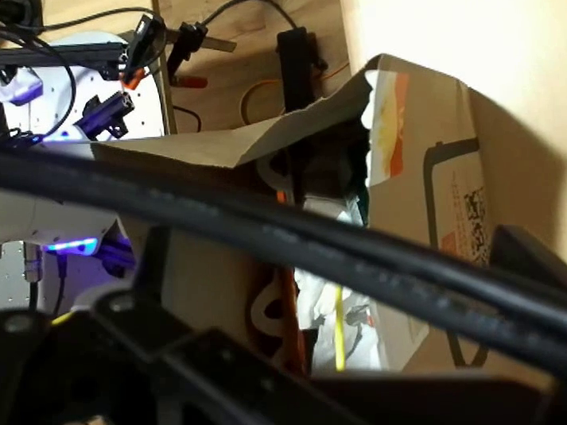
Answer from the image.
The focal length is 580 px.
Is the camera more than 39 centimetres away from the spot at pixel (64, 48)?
yes
